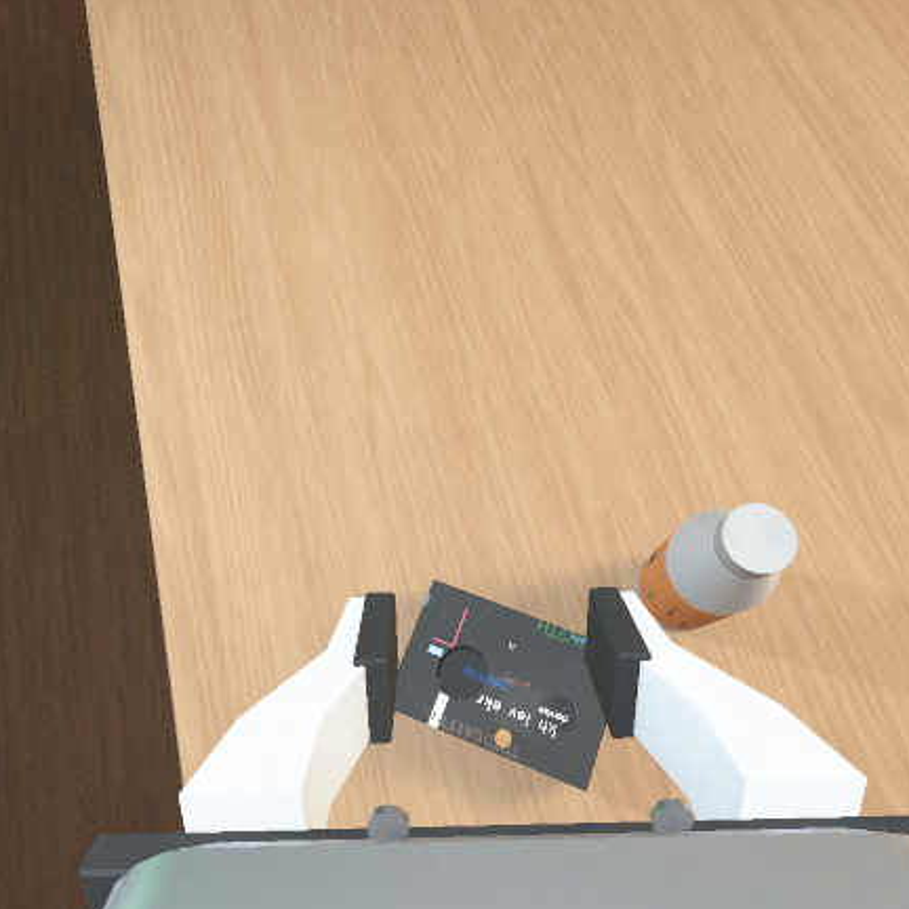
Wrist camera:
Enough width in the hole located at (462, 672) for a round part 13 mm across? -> Yes
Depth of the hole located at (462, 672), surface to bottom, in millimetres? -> About 19 mm
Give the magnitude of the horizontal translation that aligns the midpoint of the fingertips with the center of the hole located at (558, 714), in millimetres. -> About 39 mm
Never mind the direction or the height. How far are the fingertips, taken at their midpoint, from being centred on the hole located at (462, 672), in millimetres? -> About 19 mm
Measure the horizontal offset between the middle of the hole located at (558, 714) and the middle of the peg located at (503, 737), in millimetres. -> About 32 mm
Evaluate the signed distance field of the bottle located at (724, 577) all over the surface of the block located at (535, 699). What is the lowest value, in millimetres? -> About 29 mm
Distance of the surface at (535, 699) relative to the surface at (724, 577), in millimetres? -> About 129 mm
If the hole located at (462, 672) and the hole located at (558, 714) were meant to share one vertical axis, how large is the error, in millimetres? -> About 56 mm
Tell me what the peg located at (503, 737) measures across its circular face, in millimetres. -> About 8 mm
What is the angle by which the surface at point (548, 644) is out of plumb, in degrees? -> About 90°
